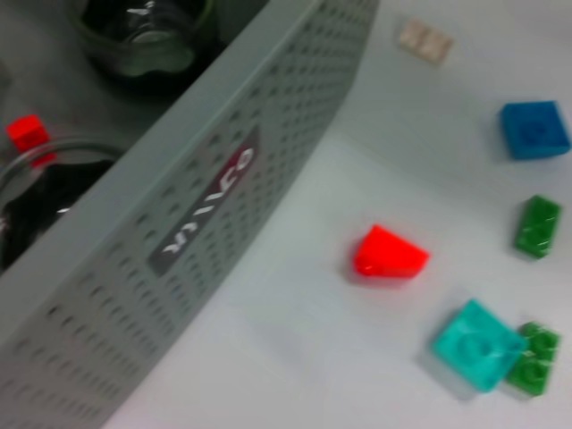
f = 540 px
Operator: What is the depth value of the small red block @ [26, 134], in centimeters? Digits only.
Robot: 28.1
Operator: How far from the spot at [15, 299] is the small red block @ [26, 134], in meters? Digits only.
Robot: 0.202
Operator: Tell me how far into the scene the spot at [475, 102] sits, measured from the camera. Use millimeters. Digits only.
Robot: 329
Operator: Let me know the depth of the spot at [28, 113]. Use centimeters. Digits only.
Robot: 30.5
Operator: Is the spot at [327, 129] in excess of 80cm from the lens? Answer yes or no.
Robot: no
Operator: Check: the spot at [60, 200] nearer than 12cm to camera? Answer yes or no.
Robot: no
